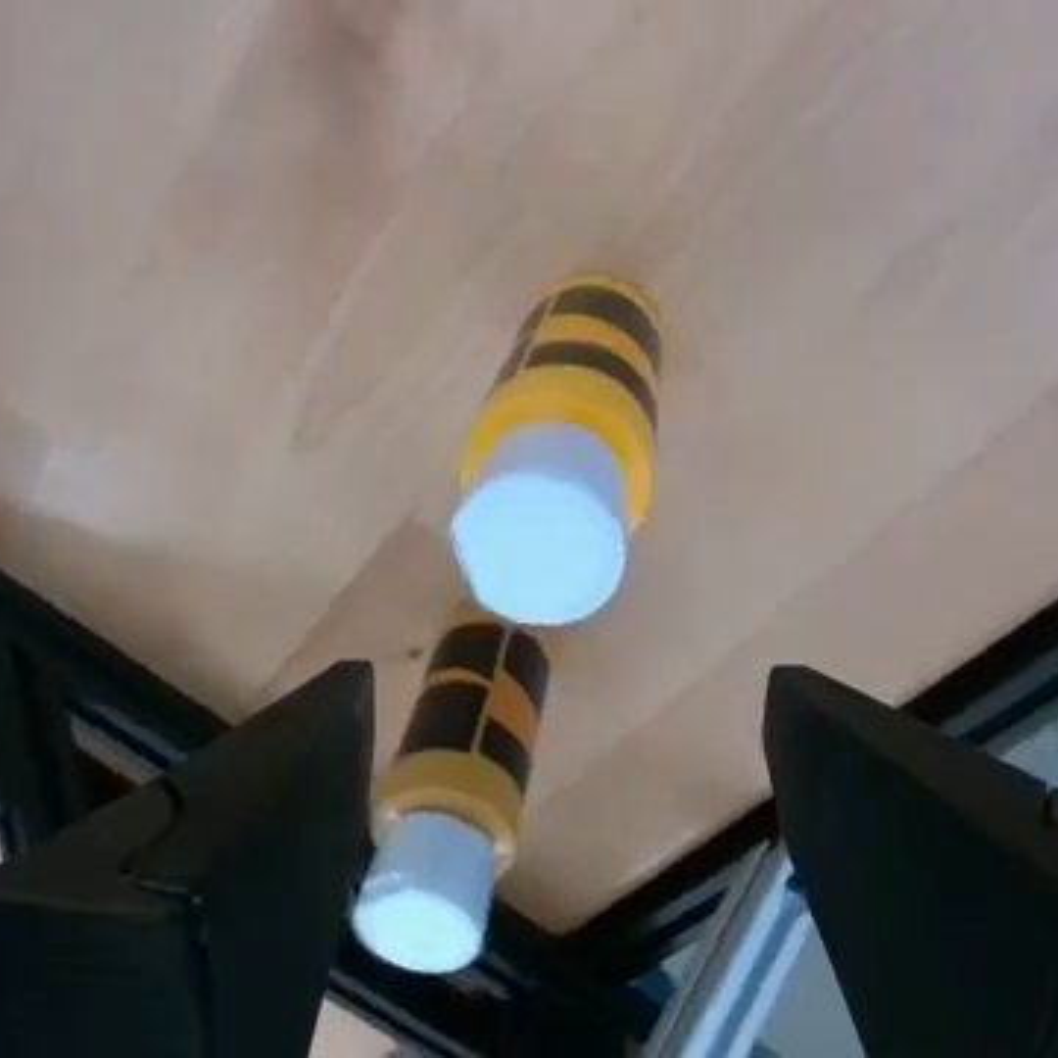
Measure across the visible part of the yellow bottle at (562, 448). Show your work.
Real span ≈ 3.1 cm
Edges: (479, 418), (650, 481)
Span in pixels = √((650 − 479)² + (481 − 418)²) = 182 px
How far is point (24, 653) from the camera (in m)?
0.290
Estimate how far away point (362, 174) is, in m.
0.220
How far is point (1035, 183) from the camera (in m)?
0.196
